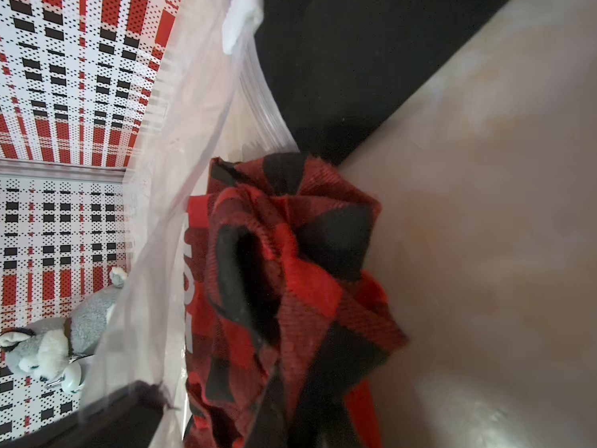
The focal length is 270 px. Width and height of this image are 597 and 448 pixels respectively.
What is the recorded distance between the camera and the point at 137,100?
23.24 inches

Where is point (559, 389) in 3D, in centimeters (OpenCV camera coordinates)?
(7.2, 4.3, 7.4)

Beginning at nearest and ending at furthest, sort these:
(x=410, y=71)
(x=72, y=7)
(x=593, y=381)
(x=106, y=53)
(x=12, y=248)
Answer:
(x=593, y=381), (x=410, y=71), (x=72, y=7), (x=106, y=53), (x=12, y=248)

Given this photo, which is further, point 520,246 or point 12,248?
point 12,248

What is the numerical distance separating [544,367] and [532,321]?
12 mm

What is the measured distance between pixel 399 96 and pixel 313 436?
0.10 m

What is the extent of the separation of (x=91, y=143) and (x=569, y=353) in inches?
35.13

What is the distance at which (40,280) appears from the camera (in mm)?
676

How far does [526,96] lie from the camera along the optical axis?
77 mm

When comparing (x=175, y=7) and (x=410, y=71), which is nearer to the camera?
(x=410, y=71)

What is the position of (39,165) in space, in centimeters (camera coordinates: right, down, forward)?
(-69.0, -14.6, 70.7)

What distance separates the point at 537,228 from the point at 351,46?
89 mm

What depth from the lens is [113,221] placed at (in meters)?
0.81

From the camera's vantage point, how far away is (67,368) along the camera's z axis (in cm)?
54.0

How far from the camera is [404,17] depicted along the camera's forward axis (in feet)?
0.31

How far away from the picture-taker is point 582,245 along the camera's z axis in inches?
2.73

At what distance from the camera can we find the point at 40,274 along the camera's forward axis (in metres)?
0.68

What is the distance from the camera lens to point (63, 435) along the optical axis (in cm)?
9.5

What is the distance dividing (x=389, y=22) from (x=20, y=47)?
62.1 centimetres

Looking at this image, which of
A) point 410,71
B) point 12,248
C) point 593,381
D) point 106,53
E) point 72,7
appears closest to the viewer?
point 593,381

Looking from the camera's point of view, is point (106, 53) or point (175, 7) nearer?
point (175, 7)

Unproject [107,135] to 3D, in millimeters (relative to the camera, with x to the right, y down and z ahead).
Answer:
(-483, -208, 675)
